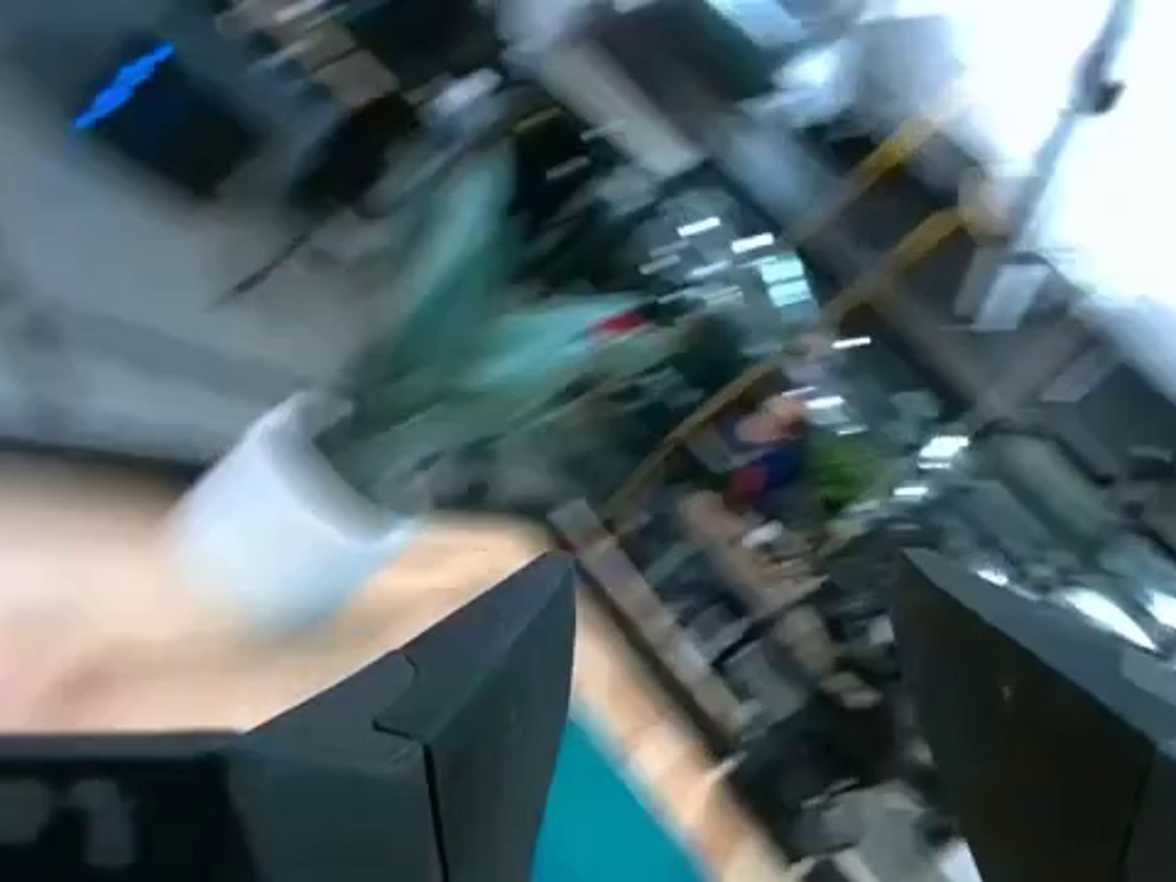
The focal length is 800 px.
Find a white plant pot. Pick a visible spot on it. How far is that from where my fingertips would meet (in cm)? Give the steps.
Where the fingertips would meet: pixel (743, 587), depth ≈ 11.0 cm
White plant pot: pixel (285, 540), depth ≈ 37.6 cm
Forward = object depth - fingertip depth = 37.6 - 11.0 = 26.6 cm
Right of the fingertips ≈ -19.3 cm
Down from the fingertips ≈ 2.5 cm
Distance = √(forward² + right² + down²) = √(26.6² + (-19.3)² + 2.5²) = 33.0 cm
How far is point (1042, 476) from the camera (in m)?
3.946
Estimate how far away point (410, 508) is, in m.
0.437
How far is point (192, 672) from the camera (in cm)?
34.0
